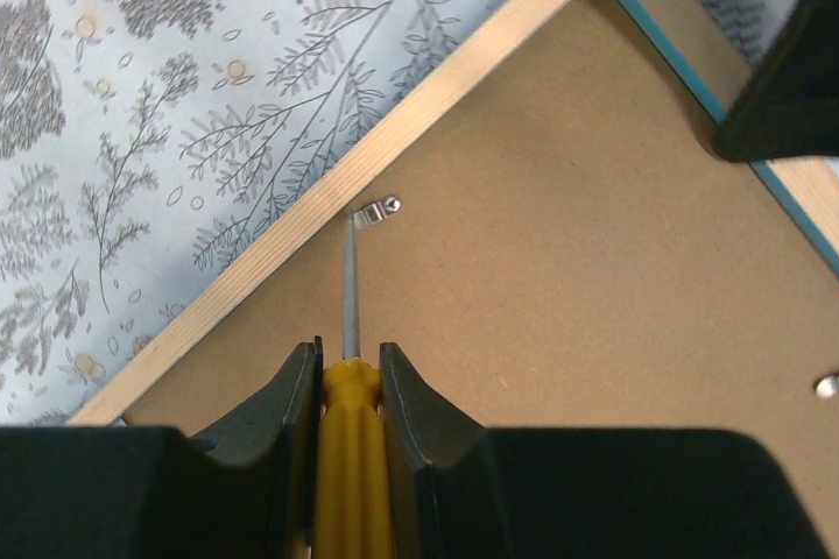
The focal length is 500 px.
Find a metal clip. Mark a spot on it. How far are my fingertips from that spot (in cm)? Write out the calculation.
Where the fingertips would meet: at (352, 348), depth ≈ 14.9 cm
Metal clip: at (374, 211), depth ≈ 21.3 cm
Ahead = object depth - fingertip depth = 21.3 - 14.9 = 6.4 cm
Right of the fingertips ≈ 0.8 cm
Down from the fingertips ≈ -5.0 cm
Distance = √(ahead² + right² + down²) = √(6.4² + 0.8² + (-5.0)²) = 8.2 cm
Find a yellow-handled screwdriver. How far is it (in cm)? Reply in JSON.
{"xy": [350, 466], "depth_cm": 9.7}
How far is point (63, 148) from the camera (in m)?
0.24
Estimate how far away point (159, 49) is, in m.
0.22
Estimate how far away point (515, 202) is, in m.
0.21
